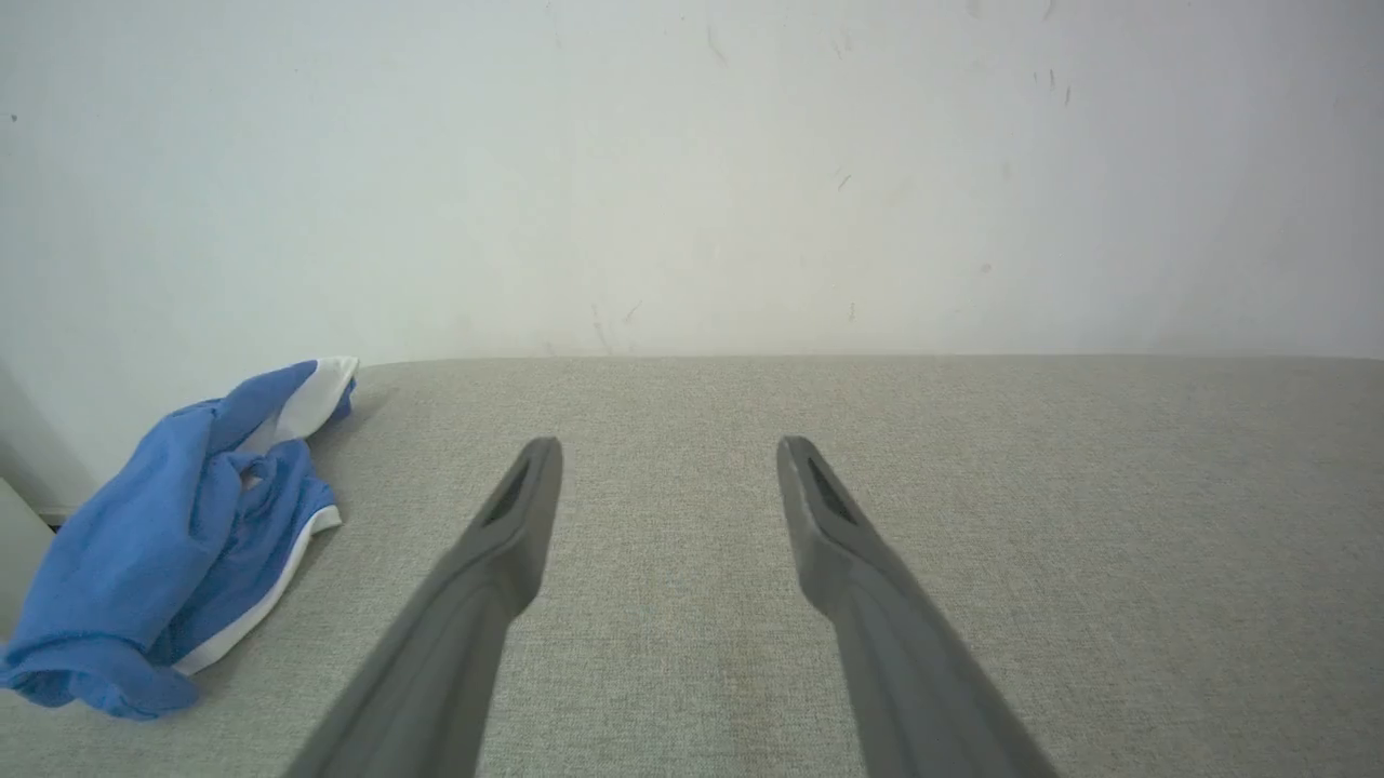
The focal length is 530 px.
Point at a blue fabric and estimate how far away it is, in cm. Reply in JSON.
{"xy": [165, 558], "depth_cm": 20.7}
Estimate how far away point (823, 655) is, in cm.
21.9
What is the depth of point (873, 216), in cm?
49.0
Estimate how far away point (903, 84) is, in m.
0.426
